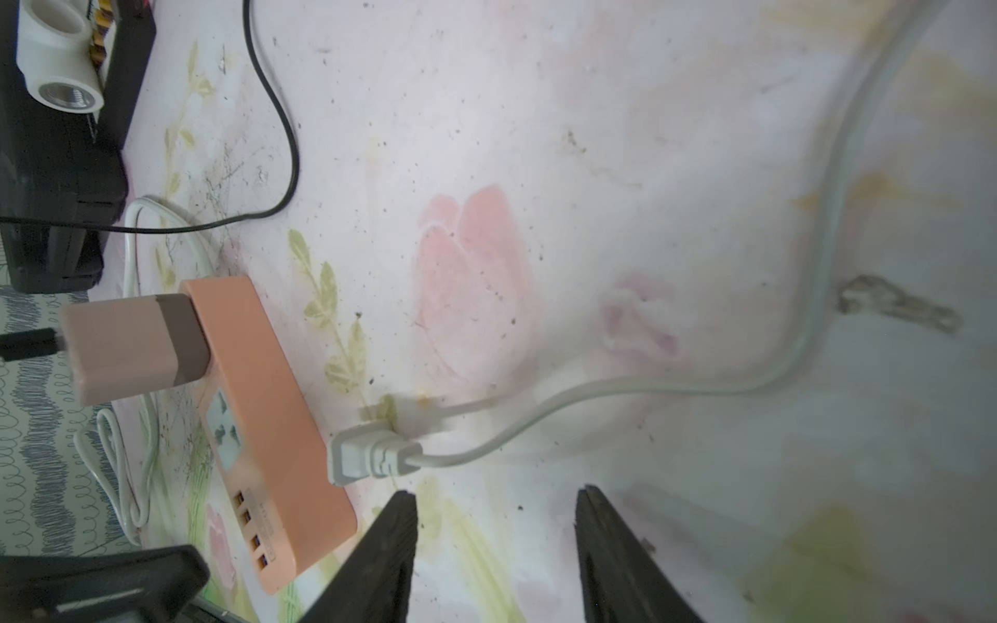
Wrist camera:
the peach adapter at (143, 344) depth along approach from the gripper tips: 7.5 cm.
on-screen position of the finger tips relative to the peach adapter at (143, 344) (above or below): Below.
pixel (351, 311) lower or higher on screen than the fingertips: Higher.
